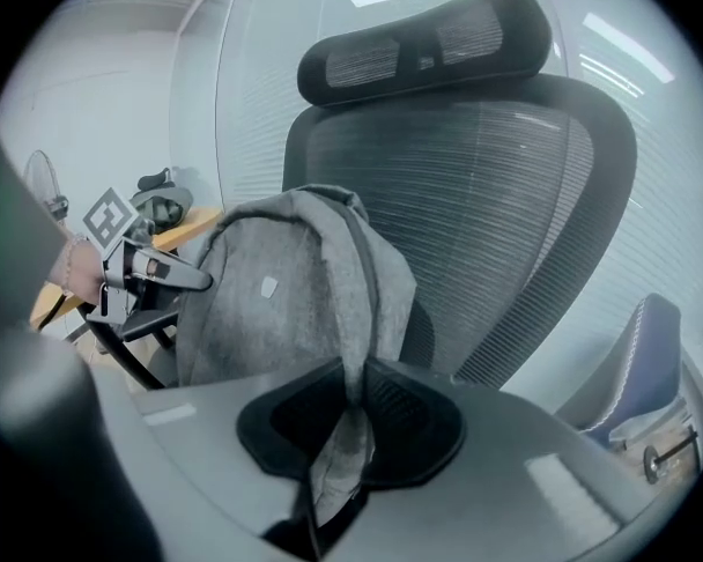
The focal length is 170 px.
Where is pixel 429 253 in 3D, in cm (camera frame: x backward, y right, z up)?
(-24.2, 11.5, 4.0)

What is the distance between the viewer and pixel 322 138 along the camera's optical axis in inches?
10.70

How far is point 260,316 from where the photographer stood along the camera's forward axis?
6.91 inches

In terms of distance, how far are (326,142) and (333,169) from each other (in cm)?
5.6

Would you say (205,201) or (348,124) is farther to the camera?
(205,201)

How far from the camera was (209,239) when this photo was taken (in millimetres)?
216

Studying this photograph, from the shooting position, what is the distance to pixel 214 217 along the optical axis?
0.483 metres

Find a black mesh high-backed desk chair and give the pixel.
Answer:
[494, 179]

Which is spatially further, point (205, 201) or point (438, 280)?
point (205, 201)

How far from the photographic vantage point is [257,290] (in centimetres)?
18.2

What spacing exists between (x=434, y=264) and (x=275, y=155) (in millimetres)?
508

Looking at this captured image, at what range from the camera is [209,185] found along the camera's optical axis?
2.140 ft

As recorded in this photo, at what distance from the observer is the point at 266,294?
0.578 feet

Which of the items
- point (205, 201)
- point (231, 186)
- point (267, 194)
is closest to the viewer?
point (267, 194)

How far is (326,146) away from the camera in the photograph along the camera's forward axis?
27.4 cm

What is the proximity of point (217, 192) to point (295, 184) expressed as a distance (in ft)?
2.009

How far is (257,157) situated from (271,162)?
78 mm

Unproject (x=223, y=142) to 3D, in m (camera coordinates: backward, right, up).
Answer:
(-0.488, -0.514, 0.546)
